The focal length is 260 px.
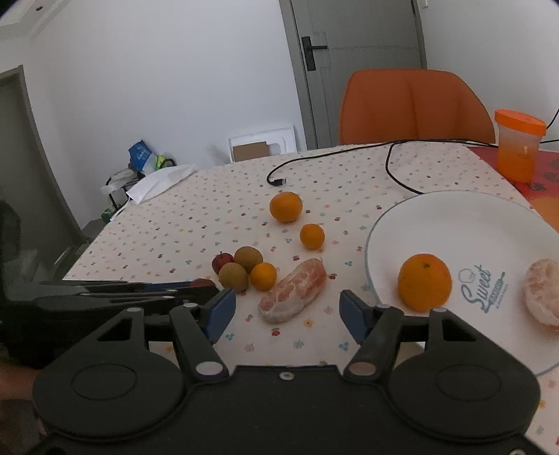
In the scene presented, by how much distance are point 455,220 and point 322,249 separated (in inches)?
5.64

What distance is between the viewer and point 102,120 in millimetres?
1630

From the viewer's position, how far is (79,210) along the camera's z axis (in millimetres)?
2135

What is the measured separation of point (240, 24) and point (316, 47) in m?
0.52

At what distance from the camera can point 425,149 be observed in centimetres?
43.9

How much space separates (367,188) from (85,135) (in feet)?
8.15

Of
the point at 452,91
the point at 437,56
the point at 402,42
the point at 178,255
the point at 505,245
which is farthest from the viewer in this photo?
the point at 402,42

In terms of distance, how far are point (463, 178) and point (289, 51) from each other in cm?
148.0

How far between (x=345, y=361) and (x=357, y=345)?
0.01 metres

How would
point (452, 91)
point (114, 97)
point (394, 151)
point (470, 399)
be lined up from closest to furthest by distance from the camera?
point (470, 399)
point (394, 151)
point (452, 91)
point (114, 97)

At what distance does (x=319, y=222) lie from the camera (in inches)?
11.85

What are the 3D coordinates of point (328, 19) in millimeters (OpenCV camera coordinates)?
(253, -1298, 1192)

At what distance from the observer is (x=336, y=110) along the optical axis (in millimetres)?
1542

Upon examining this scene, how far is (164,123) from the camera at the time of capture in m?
1.66

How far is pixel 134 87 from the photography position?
4.892ft

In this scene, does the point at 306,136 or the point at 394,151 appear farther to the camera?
the point at 306,136

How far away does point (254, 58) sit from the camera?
1.39m

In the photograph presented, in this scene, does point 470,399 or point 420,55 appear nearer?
point 470,399

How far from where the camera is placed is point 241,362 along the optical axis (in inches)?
6.74

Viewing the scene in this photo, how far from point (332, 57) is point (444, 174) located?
1403mm

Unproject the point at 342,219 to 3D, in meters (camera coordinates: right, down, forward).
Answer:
(0.064, -0.013, 0.298)

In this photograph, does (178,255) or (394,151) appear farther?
(394,151)

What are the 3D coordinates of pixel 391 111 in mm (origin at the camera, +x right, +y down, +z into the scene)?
(293, -334, 631)
